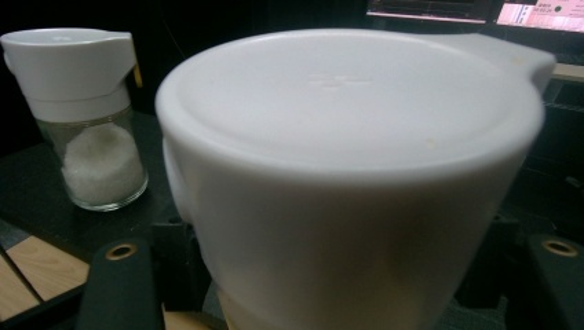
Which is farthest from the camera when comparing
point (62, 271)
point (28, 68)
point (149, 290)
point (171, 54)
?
point (171, 54)

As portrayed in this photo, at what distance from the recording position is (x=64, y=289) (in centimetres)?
35.6

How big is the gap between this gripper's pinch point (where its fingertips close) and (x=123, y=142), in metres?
0.14

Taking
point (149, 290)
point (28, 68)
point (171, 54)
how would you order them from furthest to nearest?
1. point (171, 54)
2. point (28, 68)
3. point (149, 290)

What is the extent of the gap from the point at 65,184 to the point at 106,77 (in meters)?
0.08

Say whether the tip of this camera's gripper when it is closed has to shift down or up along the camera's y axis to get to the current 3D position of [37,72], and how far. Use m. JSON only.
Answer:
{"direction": "up", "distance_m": 0.056}

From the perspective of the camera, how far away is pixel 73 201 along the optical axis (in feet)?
0.66

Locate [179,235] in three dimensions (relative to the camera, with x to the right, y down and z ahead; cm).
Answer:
(-2.6, 1.7, 7.0)

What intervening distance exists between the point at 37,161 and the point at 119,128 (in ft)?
0.38

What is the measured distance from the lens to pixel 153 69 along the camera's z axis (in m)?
1.25

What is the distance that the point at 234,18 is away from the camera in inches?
53.81

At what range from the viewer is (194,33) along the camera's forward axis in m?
1.29

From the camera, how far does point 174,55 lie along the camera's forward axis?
1.28 metres

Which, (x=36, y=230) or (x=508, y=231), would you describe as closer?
(x=508, y=231)

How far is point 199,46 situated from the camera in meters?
1.32

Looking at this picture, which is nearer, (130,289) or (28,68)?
(130,289)

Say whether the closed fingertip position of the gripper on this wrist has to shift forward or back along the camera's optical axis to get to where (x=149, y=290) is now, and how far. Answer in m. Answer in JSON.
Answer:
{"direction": "back", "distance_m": 0.057}

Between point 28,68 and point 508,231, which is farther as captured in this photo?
point 28,68

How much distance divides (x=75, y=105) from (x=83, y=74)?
0.02m

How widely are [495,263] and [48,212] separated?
246mm

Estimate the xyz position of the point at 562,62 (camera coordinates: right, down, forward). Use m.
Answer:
(1.154, -0.436, 1.268)

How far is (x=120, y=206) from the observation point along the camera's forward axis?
20.6 centimetres

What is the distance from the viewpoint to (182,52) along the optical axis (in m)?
1.30

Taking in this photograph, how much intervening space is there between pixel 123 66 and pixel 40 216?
0.11 metres

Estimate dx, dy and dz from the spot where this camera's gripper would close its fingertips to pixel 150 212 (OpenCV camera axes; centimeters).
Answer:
(-10.7, 2.7, 9.6)

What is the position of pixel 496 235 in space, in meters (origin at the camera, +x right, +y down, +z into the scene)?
(0.048, 0.017, 0.069)

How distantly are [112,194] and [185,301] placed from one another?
0.15 m
